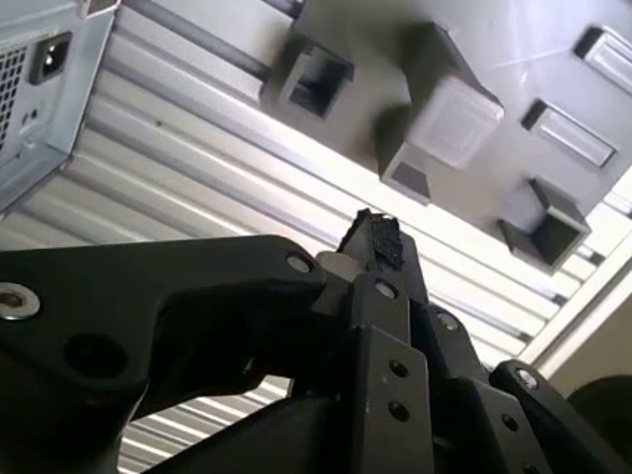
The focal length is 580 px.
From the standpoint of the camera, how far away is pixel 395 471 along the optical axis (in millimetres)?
68

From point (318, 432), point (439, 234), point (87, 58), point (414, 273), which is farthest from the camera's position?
point (439, 234)

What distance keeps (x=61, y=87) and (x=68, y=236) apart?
0.108m

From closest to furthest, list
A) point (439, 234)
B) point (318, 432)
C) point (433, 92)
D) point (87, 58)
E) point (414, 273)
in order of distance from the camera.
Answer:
point (318, 432)
point (414, 273)
point (433, 92)
point (87, 58)
point (439, 234)

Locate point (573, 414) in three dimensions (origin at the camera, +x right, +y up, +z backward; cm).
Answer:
(4.9, -3.3, -10.4)

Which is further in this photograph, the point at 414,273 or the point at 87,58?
the point at 87,58

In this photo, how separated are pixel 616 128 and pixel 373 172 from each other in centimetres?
14.8

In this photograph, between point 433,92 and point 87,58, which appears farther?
point 87,58

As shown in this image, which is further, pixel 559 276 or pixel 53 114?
pixel 559 276

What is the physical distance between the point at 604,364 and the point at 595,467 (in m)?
1.527

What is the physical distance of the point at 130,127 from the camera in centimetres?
36.8

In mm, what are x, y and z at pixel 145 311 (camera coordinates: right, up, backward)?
(-23, -10, -80)

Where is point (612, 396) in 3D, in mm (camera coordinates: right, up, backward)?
(775, -418, -1443)

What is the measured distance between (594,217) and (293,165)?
200 millimetres

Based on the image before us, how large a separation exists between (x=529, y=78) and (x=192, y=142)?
204 millimetres

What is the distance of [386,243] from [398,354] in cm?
5.4

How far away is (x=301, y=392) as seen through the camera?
108mm

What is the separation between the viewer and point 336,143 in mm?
358

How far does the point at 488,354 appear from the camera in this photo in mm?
434

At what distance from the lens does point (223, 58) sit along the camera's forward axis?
0.344 meters

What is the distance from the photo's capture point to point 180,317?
88 mm

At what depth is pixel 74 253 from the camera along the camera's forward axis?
85 mm

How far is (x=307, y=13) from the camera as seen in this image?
1.065ft
